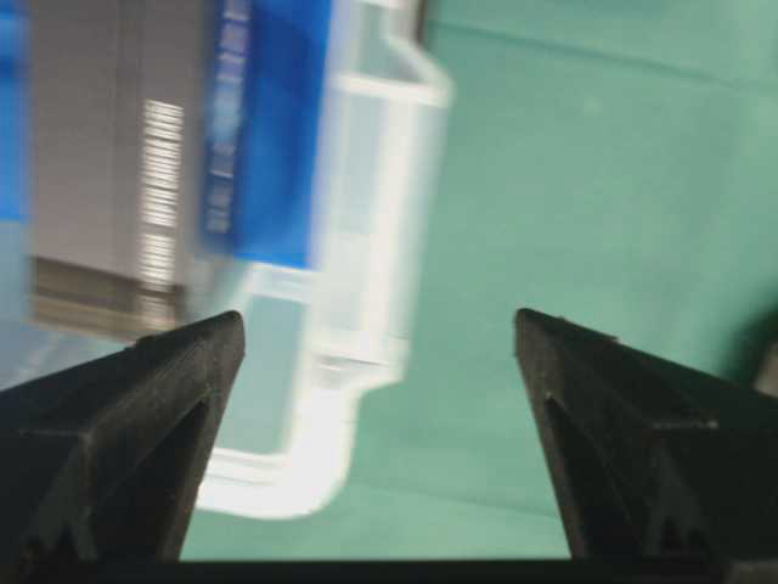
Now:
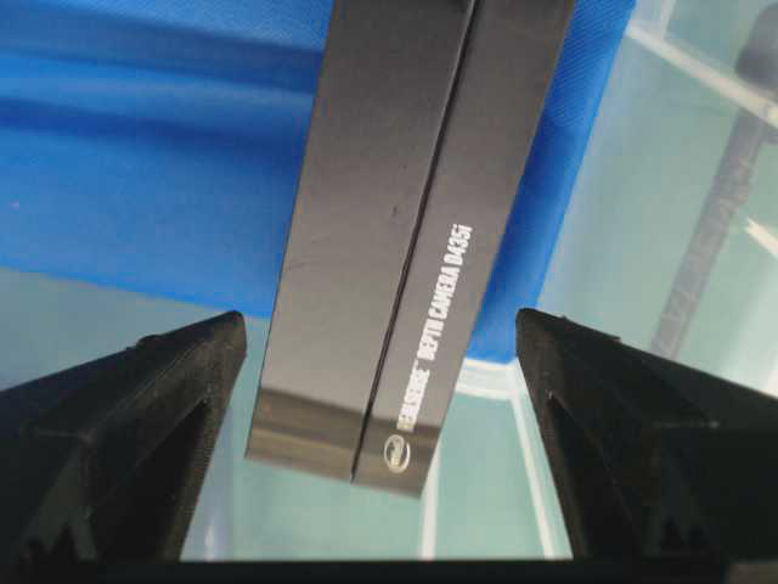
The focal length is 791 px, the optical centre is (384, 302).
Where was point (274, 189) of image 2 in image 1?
hidden
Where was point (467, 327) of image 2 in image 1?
[195, 197]
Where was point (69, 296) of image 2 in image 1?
out of view
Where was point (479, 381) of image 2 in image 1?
[294, 285]
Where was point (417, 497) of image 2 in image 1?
hidden
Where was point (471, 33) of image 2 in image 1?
out of view
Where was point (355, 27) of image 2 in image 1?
out of view
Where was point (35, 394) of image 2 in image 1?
on the gripper
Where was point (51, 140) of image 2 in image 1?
out of view
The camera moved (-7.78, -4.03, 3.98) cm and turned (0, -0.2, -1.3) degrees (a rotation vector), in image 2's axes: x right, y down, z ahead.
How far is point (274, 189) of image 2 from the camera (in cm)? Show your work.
Match in image 1: hidden, so can't triangulate
Depth by eye ~ 27.4 cm
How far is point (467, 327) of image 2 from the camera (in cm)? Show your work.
Match in image 1: (195, 197)
Lens distortion: small
Corrected for the turn = (195, 197) rotated by (0, 0.2, 1.3) degrees = (200, 193)
Disparity in x = 200 - 467 = -267 px
Pixels from centre = 200 - 384 = -184 px
Depth = (focal length * move right - pixels from centre * move ahead) / disparity = (791 * (-7.78) - (-184) * 3.98) / (-267) = (-6153.98 - (-732.32)) / (-267) = -5421.66 / (-267) = 20.3 cm
